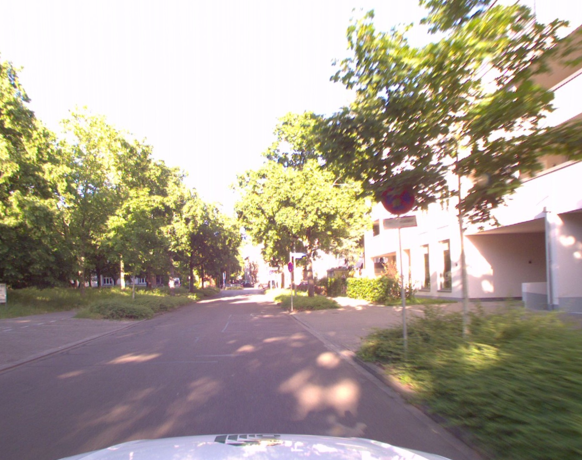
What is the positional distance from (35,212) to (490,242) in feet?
75.7

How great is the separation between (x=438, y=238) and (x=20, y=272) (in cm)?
2364

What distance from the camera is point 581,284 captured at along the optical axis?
1616cm

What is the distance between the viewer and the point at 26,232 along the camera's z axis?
1853 centimetres

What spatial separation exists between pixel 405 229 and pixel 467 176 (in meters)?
24.4

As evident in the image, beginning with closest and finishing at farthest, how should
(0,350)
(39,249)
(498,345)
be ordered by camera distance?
(498,345) < (0,350) < (39,249)

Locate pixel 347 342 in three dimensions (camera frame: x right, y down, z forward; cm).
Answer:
(134, 279, 1001)

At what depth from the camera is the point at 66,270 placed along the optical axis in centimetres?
2097

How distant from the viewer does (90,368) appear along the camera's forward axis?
7.11 meters

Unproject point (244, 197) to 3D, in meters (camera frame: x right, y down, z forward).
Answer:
(-2.75, -1.72, 22.77)

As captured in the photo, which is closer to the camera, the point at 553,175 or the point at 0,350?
the point at 0,350

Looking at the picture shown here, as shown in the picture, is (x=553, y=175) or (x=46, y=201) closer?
(x=553, y=175)

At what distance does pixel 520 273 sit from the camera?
22896 millimetres

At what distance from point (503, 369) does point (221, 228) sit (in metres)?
38.1

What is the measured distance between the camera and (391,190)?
7.39 m

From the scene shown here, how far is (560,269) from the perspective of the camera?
16.2 meters

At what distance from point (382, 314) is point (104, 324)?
11707 mm

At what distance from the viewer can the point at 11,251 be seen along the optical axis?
685 inches

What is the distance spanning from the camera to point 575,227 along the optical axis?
16454 mm

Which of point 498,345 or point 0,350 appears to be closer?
point 498,345

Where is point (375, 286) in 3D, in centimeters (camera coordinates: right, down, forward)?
(488, 343, 2461)

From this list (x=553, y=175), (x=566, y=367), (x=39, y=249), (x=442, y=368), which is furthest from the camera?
(x=39, y=249)

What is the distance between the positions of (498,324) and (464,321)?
0.91 metres
